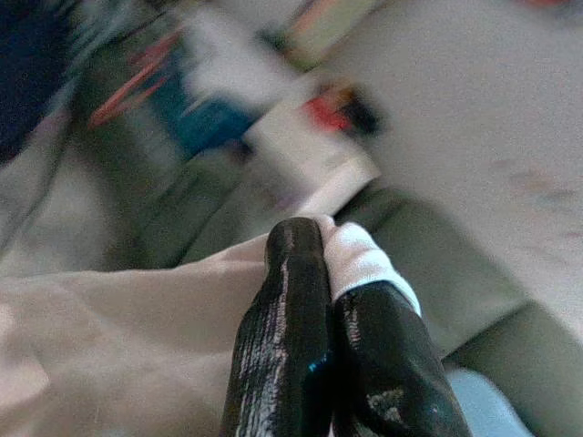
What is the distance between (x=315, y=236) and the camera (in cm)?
9.0

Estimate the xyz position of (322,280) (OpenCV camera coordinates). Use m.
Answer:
(0.006, 0.012, 0.071)

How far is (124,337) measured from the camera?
0.10 m

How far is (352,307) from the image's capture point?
64mm

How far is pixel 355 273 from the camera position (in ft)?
0.23

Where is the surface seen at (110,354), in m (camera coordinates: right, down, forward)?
(-0.047, 0.035, 0.094)

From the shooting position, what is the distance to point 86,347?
0.320ft

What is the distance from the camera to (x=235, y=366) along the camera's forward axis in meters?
0.06

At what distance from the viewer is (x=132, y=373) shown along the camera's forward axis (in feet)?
0.29

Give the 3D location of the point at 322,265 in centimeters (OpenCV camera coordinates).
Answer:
(0.6, 1.0, 7.6)

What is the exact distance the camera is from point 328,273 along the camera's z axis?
7.5cm

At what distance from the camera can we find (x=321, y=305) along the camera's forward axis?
0.07 m
